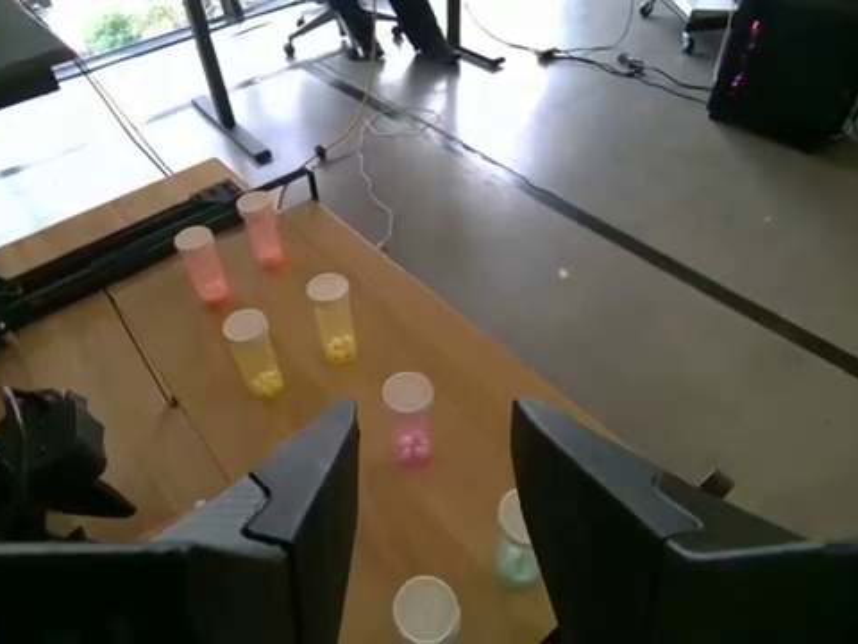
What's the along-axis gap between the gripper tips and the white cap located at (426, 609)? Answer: Along the gripper's pointing direction, the white cap located at (426, 609) lies ahead of the fingertips by 7.8 centimetres.
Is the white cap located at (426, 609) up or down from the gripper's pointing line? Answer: To aim directly at the white cap located at (426, 609), the end effector must shift, in its own frame, down.
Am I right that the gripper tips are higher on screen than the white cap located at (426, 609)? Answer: Yes.
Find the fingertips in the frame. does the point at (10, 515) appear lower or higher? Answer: In the frame, the point at (10, 515) appears lower than the fingertips.
